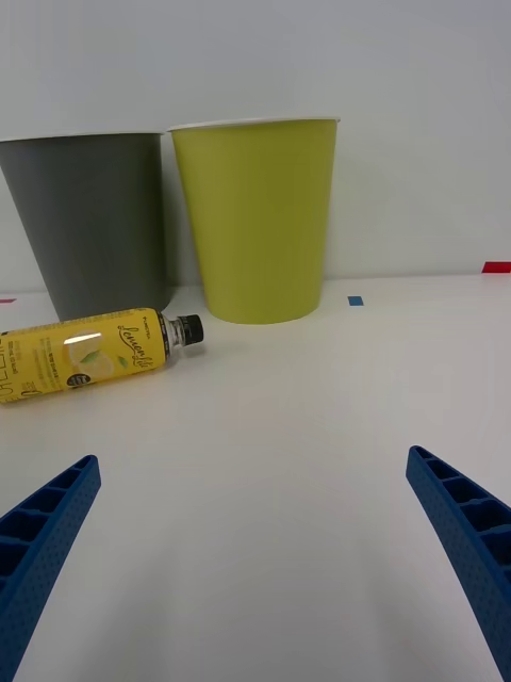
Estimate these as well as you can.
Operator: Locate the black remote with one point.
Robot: black remote not visible
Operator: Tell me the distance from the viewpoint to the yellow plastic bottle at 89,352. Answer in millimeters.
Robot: 382 millimeters
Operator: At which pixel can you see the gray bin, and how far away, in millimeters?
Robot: 89,225, 480 millimeters
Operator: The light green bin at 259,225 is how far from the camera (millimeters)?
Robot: 464 millimeters
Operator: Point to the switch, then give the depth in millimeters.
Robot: switch not visible
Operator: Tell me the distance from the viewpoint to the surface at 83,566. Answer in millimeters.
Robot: 230 millimeters
